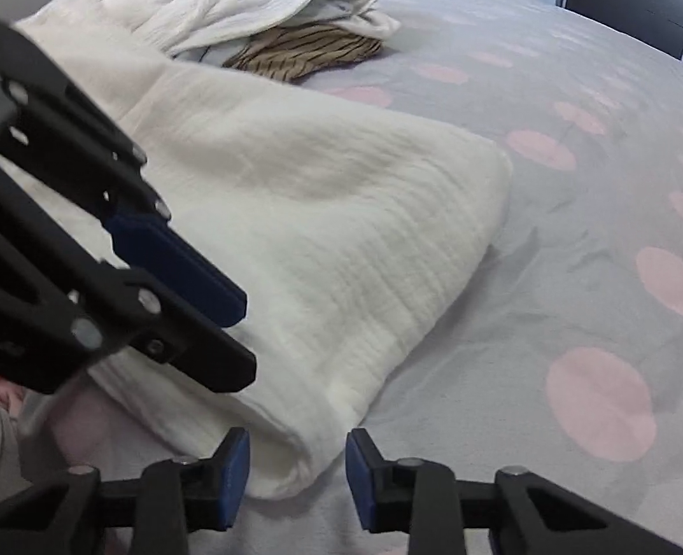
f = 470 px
Question: How far is the spot at pixel (x=252, y=100) from me, looking through this camera?
Answer: Close to 29.1 centimeters.

Question: Which is closer to where the photo was taken from, the spot at pixel (x=17, y=4) or the spot at pixel (x=548, y=40)?
Answer: The spot at pixel (x=548, y=40) is nearer the lens.

Question: Compared with the spot at pixel (x=601, y=246), is the spot at pixel (x=187, y=57) farther from the camera? (yes/no)
Answer: Yes.

Question: What depth does the camera see the spot at pixel (x=235, y=25) at?
Answer: It's about 45.0 centimeters away.

